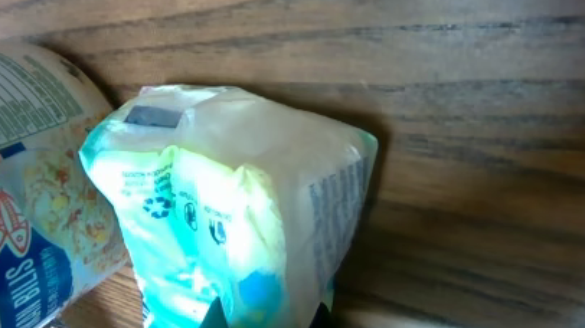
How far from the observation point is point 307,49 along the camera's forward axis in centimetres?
8.1

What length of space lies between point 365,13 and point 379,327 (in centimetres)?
6.3

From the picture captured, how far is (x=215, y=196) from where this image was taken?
0.230ft

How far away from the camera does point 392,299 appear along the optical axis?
9.4 centimetres

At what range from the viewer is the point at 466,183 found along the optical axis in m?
0.08

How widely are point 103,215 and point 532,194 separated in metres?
0.08

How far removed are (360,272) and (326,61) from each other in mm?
43

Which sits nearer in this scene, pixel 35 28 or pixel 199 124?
pixel 199 124

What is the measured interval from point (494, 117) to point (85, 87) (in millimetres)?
87

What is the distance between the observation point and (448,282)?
0.09 meters

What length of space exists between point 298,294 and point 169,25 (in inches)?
2.33

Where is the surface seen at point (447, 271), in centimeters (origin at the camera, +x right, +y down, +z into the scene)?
(2.8, 1.9, 8.5)

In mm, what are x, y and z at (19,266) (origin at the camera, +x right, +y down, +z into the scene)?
(-51, 19, 86)

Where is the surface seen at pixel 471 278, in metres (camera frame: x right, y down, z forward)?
(0.032, 0.020, 0.083)

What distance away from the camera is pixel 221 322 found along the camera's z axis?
80 mm

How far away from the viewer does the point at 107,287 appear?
5.76 inches

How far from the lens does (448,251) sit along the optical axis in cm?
8.3

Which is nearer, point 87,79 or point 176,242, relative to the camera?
point 176,242

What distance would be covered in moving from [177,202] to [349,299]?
4.3cm

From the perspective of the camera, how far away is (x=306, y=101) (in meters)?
0.09
